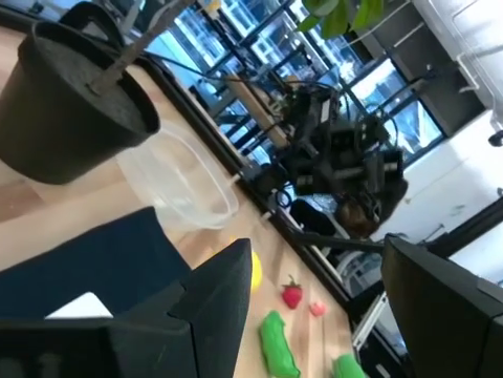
<question>I need to know whether the light green toy vegetable at (281, 363) is less than 200 millimetres from the hand's fingertips. Answer yes or no.</question>
<answer>no</answer>
